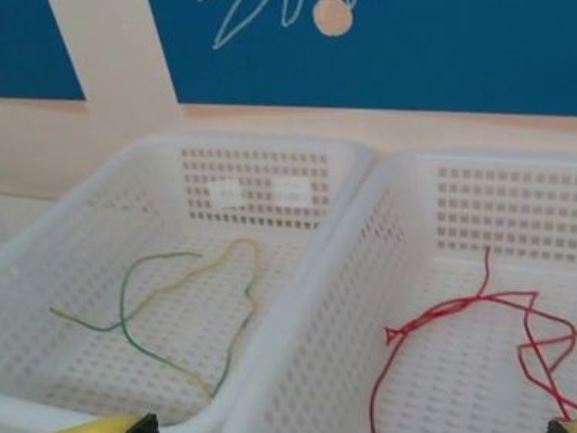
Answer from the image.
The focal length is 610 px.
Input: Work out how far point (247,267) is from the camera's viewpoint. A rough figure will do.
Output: 60 centimeters.
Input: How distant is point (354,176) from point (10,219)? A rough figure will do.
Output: 48 centimeters.
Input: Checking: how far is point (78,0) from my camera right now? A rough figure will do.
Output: 64 centimeters.
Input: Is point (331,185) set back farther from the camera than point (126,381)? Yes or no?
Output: Yes.
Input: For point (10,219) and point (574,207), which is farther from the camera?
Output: Point (10,219).
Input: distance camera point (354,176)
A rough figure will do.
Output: 52 centimeters.
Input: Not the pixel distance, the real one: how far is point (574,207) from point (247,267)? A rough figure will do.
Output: 30 centimeters.
